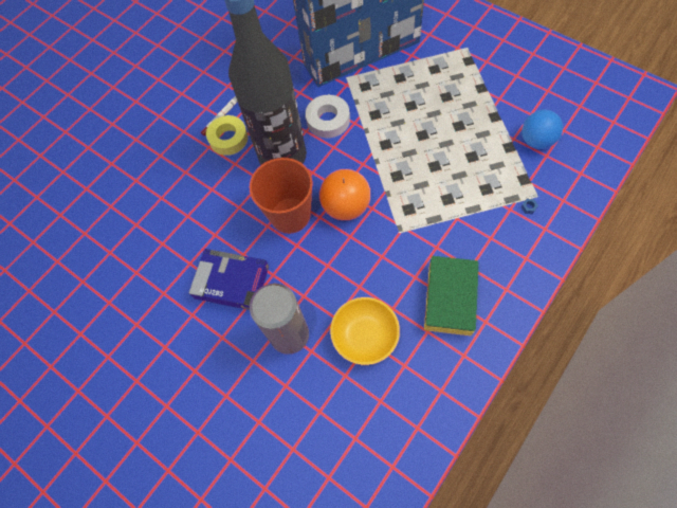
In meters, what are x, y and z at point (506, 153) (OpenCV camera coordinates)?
(0.253, -0.151, 0.806)

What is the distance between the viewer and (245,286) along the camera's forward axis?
71.9 centimetres

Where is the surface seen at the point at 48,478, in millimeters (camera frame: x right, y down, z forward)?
(-360, 279, 662)

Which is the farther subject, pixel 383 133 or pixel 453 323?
pixel 383 133

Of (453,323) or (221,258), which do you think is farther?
(221,258)

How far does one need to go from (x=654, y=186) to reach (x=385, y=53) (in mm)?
1232

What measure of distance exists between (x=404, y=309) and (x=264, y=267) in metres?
0.20

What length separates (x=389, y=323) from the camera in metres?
0.70

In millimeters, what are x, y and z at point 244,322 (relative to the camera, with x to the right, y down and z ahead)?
(-128, 93, 726)

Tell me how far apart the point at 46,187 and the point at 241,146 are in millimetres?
313

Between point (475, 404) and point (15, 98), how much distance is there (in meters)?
0.89

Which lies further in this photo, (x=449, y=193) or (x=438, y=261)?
(x=449, y=193)

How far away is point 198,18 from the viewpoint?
95.8 cm

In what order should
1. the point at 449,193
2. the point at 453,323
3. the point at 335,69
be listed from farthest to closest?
1. the point at 335,69
2. the point at 449,193
3. the point at 453,323

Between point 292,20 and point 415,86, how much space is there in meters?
0.26

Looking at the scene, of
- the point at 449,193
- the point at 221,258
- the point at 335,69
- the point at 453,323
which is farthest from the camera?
the point at 335,69

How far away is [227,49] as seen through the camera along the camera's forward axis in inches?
36.40

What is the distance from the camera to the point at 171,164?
32.93 inches

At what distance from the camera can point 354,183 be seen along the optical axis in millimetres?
727

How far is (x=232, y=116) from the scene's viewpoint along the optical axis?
0.84 meters

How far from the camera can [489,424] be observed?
4.726 feet

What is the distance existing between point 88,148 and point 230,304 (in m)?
0.37

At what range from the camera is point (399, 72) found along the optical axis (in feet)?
2.89
